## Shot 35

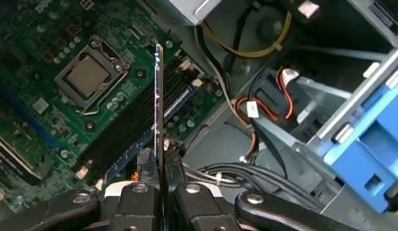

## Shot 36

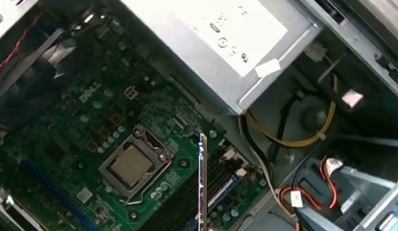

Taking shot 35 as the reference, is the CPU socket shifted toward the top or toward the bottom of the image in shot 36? toward the bottom
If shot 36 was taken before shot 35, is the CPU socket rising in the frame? yes
